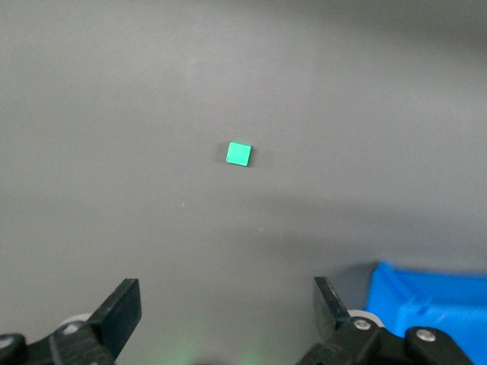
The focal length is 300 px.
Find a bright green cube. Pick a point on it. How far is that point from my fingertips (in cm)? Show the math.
Where the fingertips would meet: at (227, 297), depth ≈ 16.4 cm
Bright green cube: at (239, 151), depth ≈ 53.7 cm
Forward = object depth − fingertip depth = 53.7 − 16.4 = 37.3 cm
Right of the fingertips ≈ -0.2 cm
Down from the fingertips ≈ -12.4 cm
Distance = √(forward² + right² + down²) = √(37.3² + (-0.2)² + (-12.4)²) = 39.3 cm
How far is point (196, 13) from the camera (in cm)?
50.3
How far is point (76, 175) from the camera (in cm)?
57.6
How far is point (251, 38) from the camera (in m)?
0.509
